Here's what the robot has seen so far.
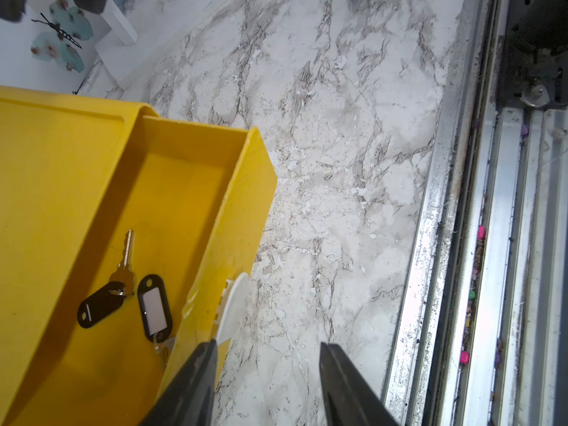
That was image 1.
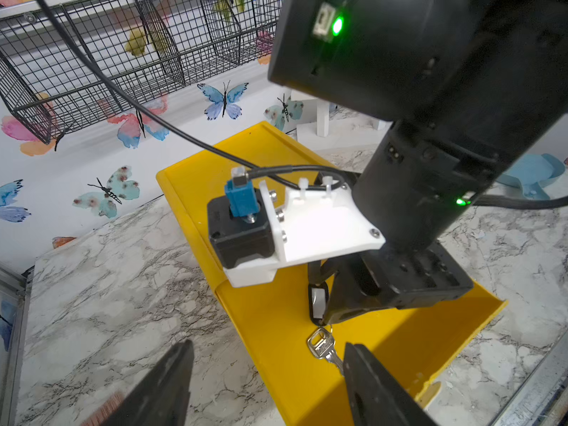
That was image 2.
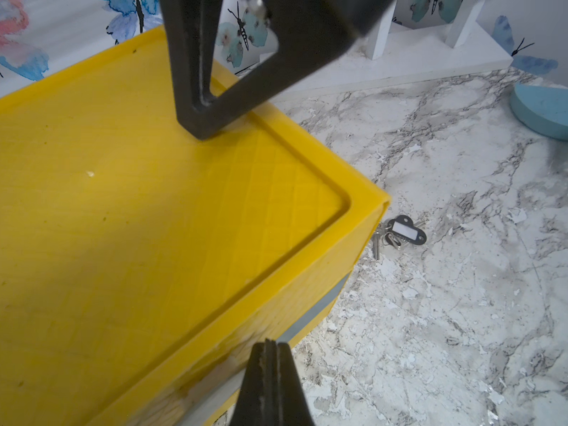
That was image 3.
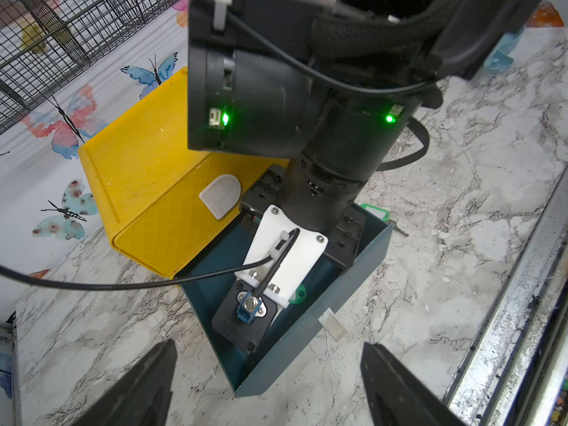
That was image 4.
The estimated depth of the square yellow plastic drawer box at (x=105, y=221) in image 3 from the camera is 94 mm.
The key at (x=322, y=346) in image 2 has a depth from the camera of 236 mm.
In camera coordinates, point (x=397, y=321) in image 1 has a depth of 290 mm.
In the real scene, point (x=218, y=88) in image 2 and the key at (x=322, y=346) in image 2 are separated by 595 mm, point to point.
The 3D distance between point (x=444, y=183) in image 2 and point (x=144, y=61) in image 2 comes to 582 mm.
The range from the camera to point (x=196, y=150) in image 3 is 111 mm.
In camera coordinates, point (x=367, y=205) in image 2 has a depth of 127 mm.
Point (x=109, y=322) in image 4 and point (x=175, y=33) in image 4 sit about 620 mm from each other.
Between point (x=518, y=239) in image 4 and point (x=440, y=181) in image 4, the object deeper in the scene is point (x=440, y=181) in image 4.
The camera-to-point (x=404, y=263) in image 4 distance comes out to 326 mm.
